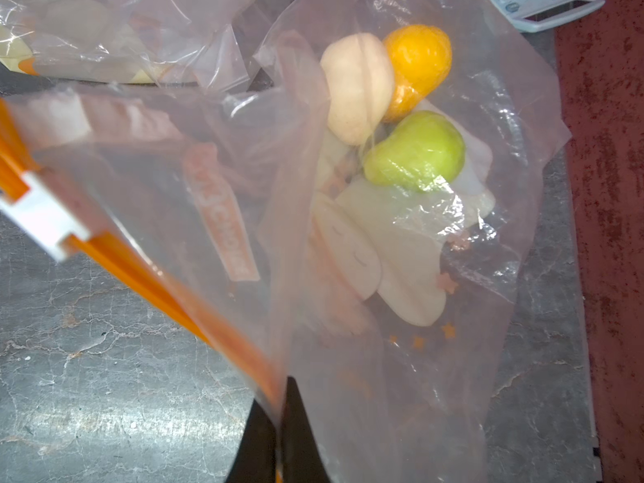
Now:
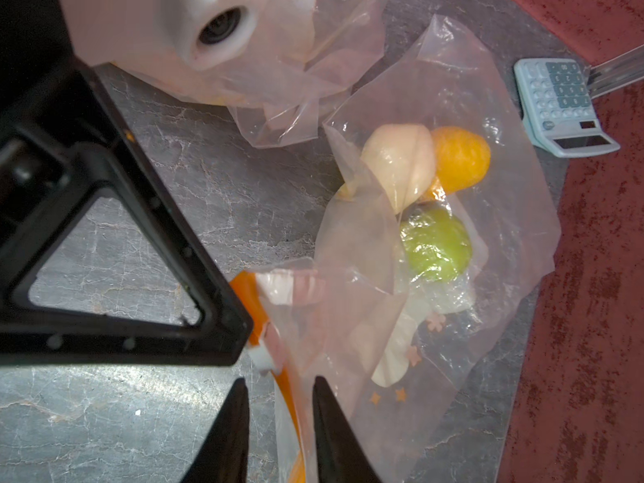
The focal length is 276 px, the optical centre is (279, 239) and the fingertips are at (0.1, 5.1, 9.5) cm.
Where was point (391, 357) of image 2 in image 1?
[422, 292]
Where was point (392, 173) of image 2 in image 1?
[348, 87]
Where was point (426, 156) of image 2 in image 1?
[380, 62]
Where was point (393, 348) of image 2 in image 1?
[420, 281]
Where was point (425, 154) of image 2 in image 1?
[378, 60]
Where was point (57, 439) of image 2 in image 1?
[51, 473]
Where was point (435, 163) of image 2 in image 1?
[392, 67]
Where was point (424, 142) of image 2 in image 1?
[373, 49]
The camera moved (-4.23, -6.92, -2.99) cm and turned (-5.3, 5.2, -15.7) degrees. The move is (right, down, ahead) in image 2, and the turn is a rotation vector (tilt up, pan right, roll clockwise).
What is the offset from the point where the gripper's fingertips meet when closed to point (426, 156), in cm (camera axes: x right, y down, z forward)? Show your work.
Match in image 1: (380, 62)
Lens distortion: small
Without the rotation = (380, 62) rotated by (5.3, -5.2, 15.7) degrees = (406, 64)
Shift in y = 64 - 156 = -92 px
Pixels from centre = 64 - 239 = -175 px
Depth = (focal length * move down - pixels from centre * move ahead) / shift = (276 * (-6.92) - (-175) * (-2.99)) / (-92) = (-1909.92 - 523.25) / (-92) = -2433.17 / (-92) = 26.4 cm
Right of the camera ~ 14.1 cm
Down from the camera ~ -7.4 cm
From the fingertips = (right, down, depth) - fingertips = (14.1, -7.4, 26.4) - (0.1, 5.1, 9.5) = (14.0, -12.5, 16.9) cm
Between the fingers? no
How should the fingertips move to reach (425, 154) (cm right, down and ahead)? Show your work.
Match in image 1: (378, 60)
Lens distortion: small
Without the rotation = (378, 60) rotated by (5.3, -5.2, 15.7) degrees = (405, 61)
Shift in y = 61 - 154 = -93 px
Pixels from centre = 61 - 239 = -178 px
Depth = (focal length * move down - pixels from centre * move ahead) / shift = (276 * (-6.92) - (-178) * (-2.99)) / (-93) = (-1909.92 - 532.22) / (-93) = -2442.14 / (-93) = 26.3 cm
Right of the camera ~ 14.0 cm
Down from the camera ~ -7.6 cm
From the fingertips = (right, down, depth) - fingertips = (14.0, -7.6, 26.3) - (0.1, 5.1, 9.5) = (13.9, -12.7, 16.8) cm
Between the fingers? no
